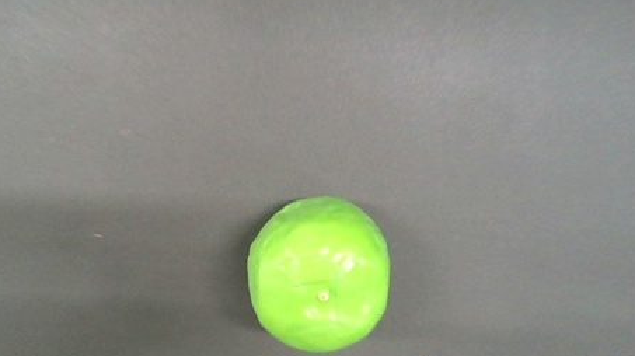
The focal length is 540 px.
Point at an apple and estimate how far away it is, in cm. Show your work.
Location: (318, 275)
Endpoints: (318, 196), (318, 352)
Span in pixels = 352 − 196 = 156 px
Physical span ≈ 7.4 cm
Distance = focal length × physical span ÷ span in pixels = 540 × 7.4 ÷ 156 = 25.6 cm
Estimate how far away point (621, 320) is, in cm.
32.0
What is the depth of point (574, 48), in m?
0.30
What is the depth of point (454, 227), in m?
0.31
